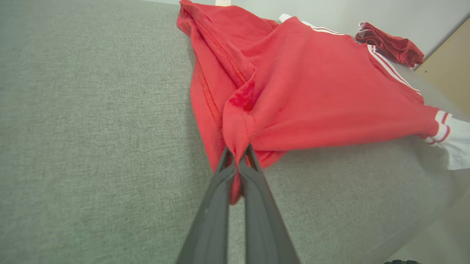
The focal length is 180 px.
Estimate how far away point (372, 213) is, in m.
0.169
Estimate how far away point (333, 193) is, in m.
0.168
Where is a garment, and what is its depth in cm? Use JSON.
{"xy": [325, 77], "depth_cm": 24.6}
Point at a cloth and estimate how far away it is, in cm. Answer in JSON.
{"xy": [397, 48], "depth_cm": 42.4}
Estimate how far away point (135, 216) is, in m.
0.116
